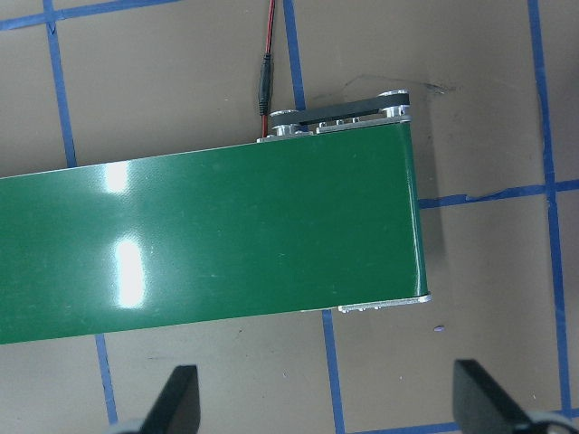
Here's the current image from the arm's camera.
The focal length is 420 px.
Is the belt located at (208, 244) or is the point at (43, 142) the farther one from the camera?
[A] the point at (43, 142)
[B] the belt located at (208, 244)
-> [A]
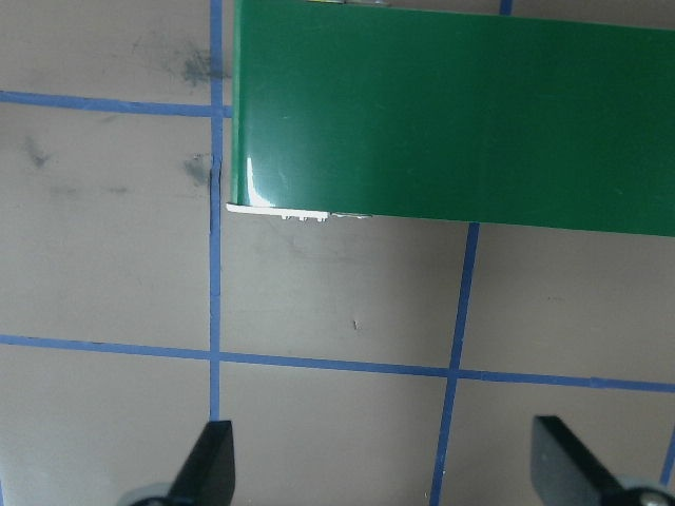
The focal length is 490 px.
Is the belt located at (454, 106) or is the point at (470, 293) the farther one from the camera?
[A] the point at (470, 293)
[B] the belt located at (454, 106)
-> [A]
